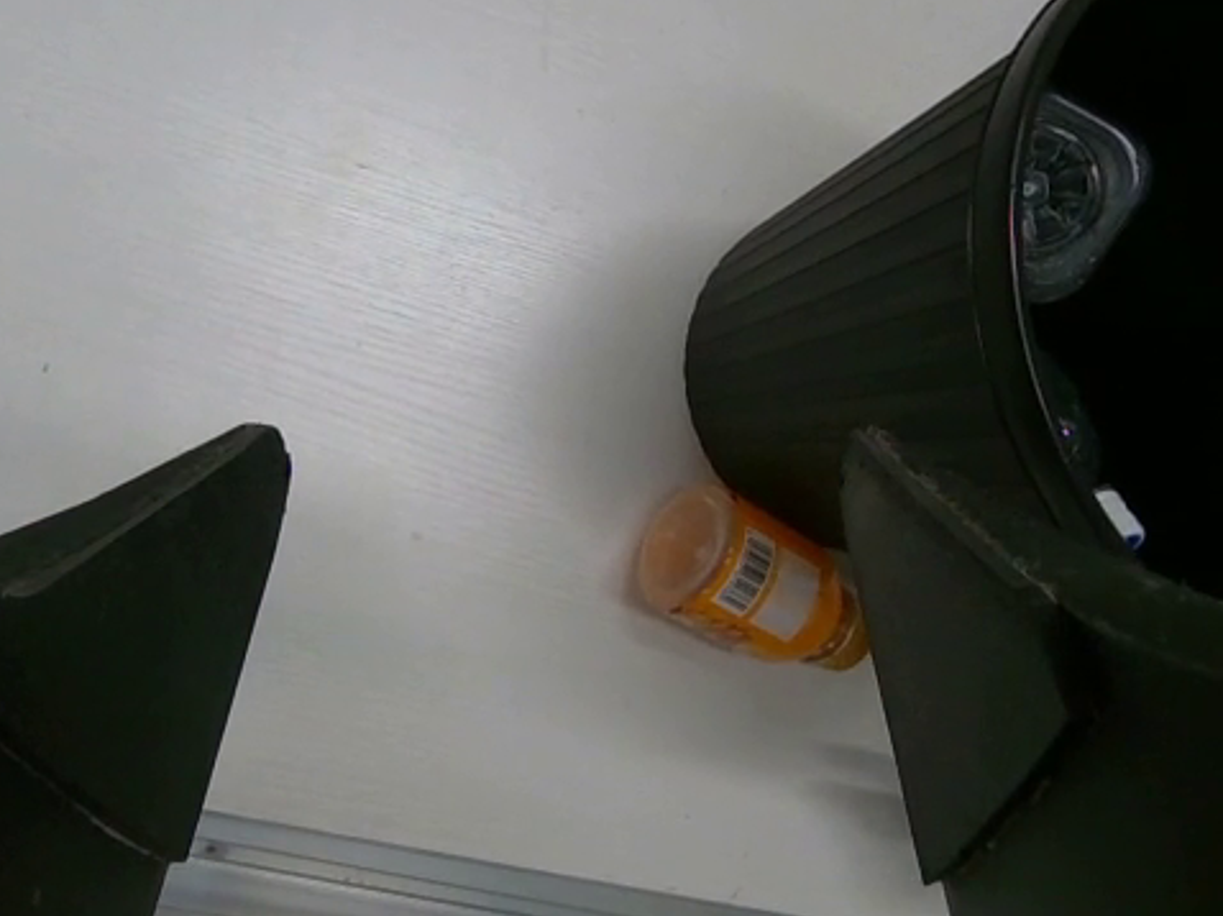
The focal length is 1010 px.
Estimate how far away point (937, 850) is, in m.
0.107
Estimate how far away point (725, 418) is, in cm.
47.0
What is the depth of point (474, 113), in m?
0.501
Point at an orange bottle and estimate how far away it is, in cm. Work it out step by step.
Position in the image: (725, 569)
Opposite edges: (730, 645), (788, 528)
Size in pixels = √((788 − 730)² + (645 − 528)²) = 131 px
Physical size ≈ 5.8 cm
Distance = focal length × physical size ÷ size in pixels = 1010 × 5.8 ÷ 131 = 44.7 cm
